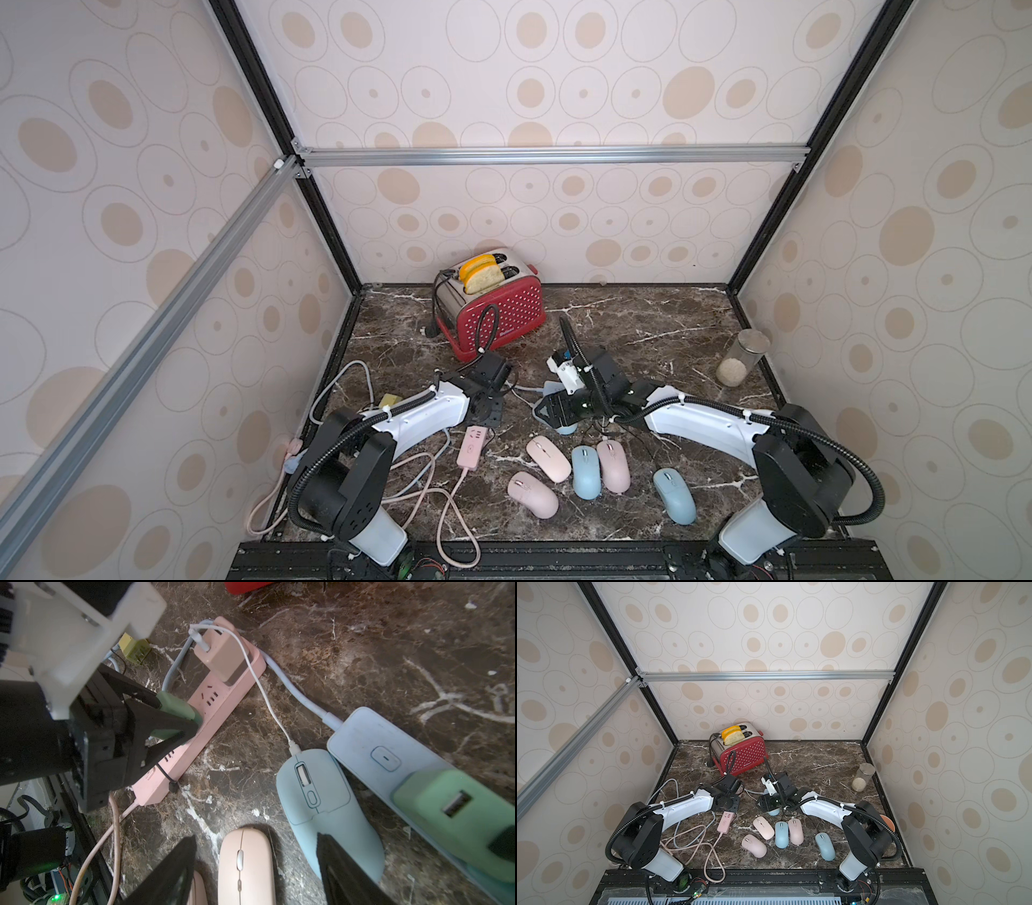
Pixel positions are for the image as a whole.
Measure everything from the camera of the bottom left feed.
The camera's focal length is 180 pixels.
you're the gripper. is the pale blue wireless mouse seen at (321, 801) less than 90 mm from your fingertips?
yes
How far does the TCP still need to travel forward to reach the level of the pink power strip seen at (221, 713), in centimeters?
14.0
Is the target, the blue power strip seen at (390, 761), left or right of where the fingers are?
right
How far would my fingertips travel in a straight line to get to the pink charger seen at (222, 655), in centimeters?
14.5
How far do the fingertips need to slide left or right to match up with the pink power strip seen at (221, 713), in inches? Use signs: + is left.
1.7
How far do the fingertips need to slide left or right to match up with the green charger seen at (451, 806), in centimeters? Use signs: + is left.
-8.7
